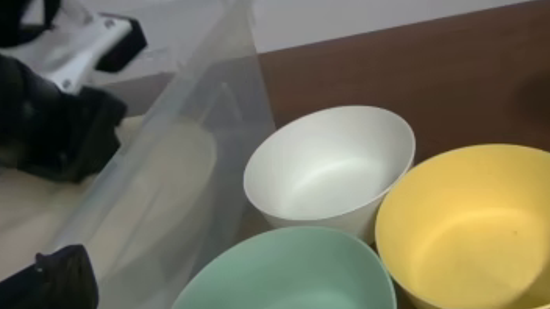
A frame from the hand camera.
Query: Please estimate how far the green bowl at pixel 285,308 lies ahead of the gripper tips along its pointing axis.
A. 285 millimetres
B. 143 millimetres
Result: B. 143 millimetres
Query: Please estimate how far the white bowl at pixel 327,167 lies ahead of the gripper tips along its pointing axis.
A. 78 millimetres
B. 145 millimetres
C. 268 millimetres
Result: C. 268 millimetres
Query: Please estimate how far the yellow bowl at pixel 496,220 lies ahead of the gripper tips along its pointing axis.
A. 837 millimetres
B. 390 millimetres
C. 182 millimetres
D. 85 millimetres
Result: C. 182 millimetres
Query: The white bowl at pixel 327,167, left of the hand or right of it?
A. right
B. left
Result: B. left
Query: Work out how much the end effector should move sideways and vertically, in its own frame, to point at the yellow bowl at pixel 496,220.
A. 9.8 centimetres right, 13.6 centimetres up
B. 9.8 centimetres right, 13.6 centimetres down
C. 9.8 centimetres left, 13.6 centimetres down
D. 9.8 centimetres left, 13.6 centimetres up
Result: B. 9.8 centimetres right, 13.6 centimetres down
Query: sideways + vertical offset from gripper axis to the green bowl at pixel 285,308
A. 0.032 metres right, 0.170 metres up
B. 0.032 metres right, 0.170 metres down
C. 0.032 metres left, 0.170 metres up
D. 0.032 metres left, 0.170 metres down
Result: D. 0.032 metres left, 0.170 metres down
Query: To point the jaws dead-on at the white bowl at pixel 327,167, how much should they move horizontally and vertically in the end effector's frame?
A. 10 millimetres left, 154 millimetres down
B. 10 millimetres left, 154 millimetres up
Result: A. 10 millimetres left, 154 millimetres down
